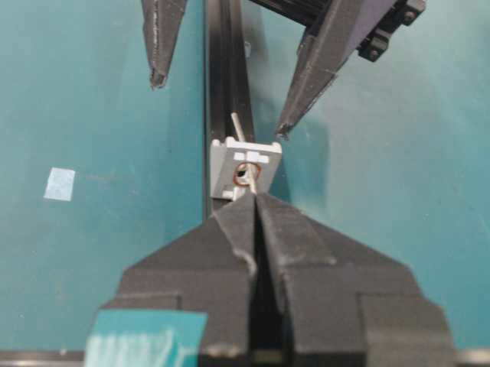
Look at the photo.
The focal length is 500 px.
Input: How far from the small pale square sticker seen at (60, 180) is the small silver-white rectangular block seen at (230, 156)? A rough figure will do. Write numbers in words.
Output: nine centimetres
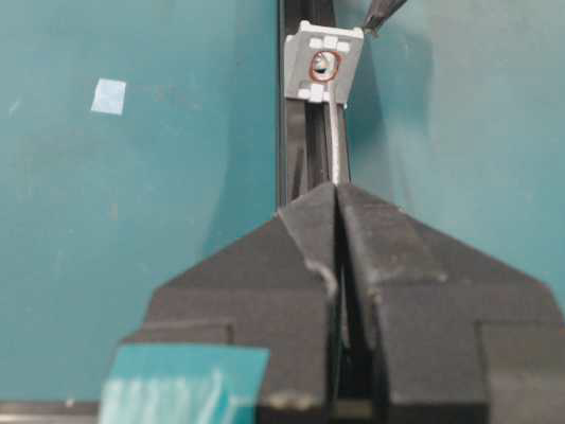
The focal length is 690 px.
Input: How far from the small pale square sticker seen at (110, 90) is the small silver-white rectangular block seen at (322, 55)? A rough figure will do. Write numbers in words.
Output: nine centimetres
